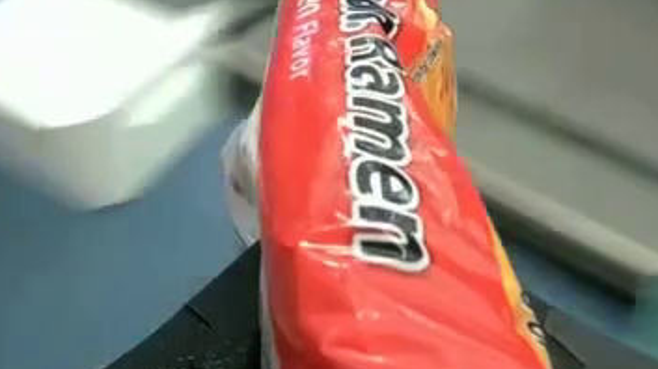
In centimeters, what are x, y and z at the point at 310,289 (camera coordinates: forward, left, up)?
(6.1, 0.2, -1.0)

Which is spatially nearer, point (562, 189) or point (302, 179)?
point (302, 179)

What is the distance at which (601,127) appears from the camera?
5.500 feet

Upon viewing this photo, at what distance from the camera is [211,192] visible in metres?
0.39

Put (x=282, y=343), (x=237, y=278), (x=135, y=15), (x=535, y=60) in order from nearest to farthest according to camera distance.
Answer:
1. (x=282, y=343)
2. (x=237, y=278)
3. (x=135, y=15)
4. (x=535, y=60)

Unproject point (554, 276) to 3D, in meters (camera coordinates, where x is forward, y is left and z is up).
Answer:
(0.357, -0.129, -0.053)

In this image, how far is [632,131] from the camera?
167.7cm

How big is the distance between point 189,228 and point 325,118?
0.31 metres

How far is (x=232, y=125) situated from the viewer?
43.3cm

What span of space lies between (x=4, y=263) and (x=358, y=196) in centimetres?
34.4

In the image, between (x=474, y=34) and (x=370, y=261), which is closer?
(x=370, y=261)

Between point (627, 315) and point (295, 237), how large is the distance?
326mm

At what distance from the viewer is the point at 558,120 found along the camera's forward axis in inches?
66.55

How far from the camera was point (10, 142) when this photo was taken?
354mm

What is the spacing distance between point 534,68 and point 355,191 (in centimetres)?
191.7

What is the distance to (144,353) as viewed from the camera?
6.5 cm

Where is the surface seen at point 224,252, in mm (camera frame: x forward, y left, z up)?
(363, 63, -40)

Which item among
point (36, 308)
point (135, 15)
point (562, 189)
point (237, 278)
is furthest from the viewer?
point (562, 189)

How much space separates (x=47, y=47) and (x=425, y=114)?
0.43 meters

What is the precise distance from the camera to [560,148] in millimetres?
1622

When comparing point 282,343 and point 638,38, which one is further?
point 638,38

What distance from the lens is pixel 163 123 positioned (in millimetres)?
382
